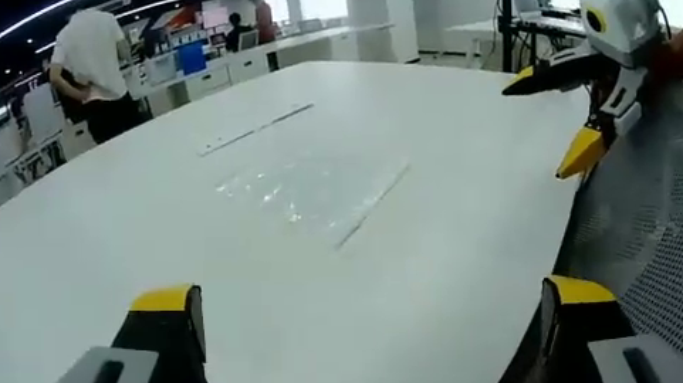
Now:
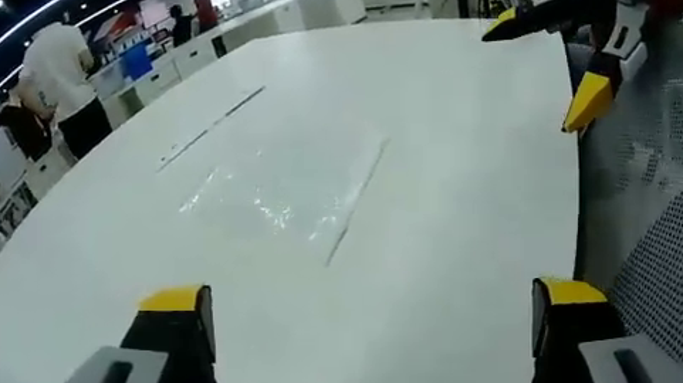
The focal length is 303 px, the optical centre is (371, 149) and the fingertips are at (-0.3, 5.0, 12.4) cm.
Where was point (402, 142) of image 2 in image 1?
[422, 171]
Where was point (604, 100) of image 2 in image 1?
[596, 151]
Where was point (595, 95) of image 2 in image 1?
[587, 147]
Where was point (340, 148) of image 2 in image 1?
[367, 166]
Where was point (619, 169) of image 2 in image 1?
[613, 217]
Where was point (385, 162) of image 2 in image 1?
[403, 183]
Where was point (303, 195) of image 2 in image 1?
[325, 199]
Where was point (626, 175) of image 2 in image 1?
[619, 223]
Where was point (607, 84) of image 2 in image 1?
[599, 138]
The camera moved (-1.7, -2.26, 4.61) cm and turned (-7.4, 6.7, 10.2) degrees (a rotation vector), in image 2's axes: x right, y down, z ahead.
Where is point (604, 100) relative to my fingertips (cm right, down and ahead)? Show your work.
Same point in image 1: (596, 151)
Lens distortion: too large to triangulate
Depth by eye ≈ 17.7 cm
Right of the camera ≈ 17.6 cm
Down from the camera ≈ -3.7 cm
From the fingertips = (right, down, depth) − fingertips = (17.6, -3.7, 17.7) − (-0.3, 5.0, 12.4) = (17.9, -8.7, 5.3) cm
Between the fingers? no
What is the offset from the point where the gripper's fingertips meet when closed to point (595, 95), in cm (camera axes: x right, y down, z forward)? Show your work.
Same point in image 1: (587, 147)
Lens distortion: too large to triangulate
Depth by eye ≈ 17.6 cm
Right of the camera ≈ 16.5 cm
Down from the camera ≈ -4.0 cm
From the fingertips = (right, down, depth) − fingertips = (16.5, -4.0, 17.6) − (-0.3, 5.0, 12.4) = (16.8, -9.0, 5.2) cm
Between the fingers? no
